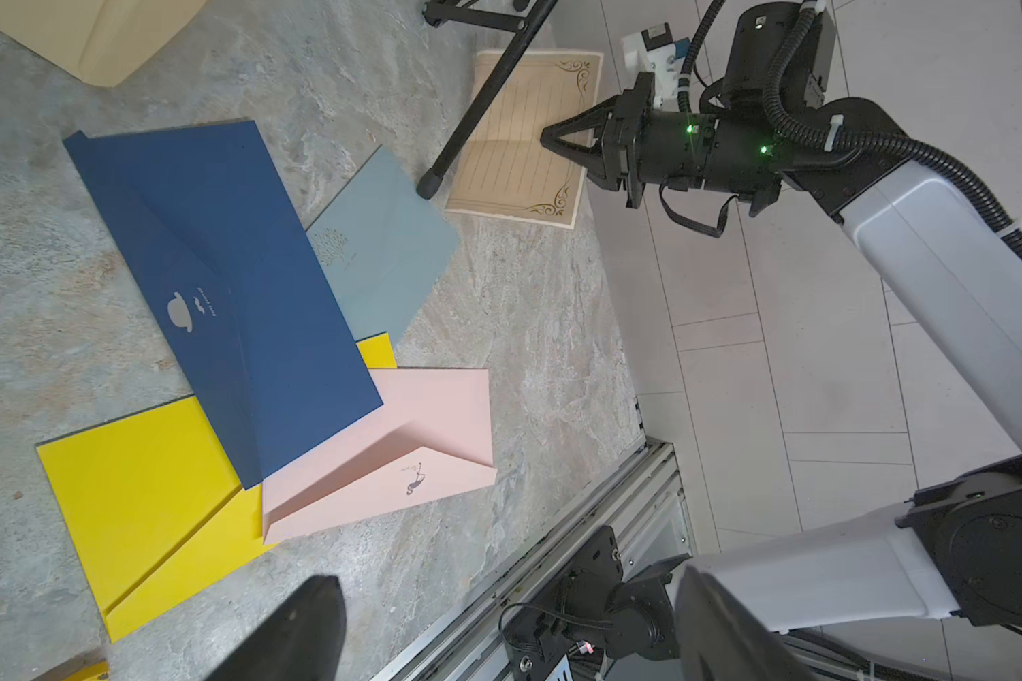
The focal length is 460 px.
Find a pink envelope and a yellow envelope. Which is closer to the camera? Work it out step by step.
Pink envelope: pixel (411, 455), depth: about 36.6 cm
Yellow envelope: pixel (157, 507), depth: about 27.2 cm
Compare the depths: 27.2 < 36.6
Closer: yellow envelope
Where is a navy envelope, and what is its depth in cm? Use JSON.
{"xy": [188, 195], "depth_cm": 30.1}
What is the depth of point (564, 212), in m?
0.426
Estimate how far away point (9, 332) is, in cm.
23.7
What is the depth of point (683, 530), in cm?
72.1
